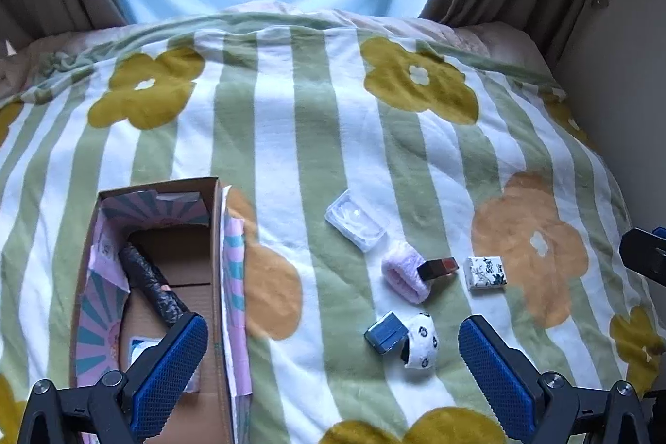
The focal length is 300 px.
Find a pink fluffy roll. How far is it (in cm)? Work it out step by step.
Pixel: (402, 272)
Edge pixels: (392, 288), (422, 258)
Span in the image = √((422 − 392)² + (288 − 258)²) = 42 px
Physical span ≈ 5.6 cm
Distance from the camera = focal length × physical span ÷ span in the image = 300 × 5.6 ÷ 42 = 40.0 cm
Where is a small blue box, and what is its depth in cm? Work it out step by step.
Pixel: (385, 331)
Edge pixels: (372, 346), (401, 322)
Span in the image = √((401 − 372)² + (346 − 322)²) = 38 px
Physical span ≈ 4.2 cm
Distance from the camera = focal length × physical span ÷ span in the image = 300 × 4.2 ÷ 38 = 33.2 cm
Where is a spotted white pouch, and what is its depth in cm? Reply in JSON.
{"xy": [422, 340], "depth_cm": 32.3}
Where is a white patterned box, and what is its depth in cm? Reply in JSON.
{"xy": [485, 273], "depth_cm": 38.7}
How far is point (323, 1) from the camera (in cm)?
73.9
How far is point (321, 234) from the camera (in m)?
0.398
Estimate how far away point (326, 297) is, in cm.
36.2
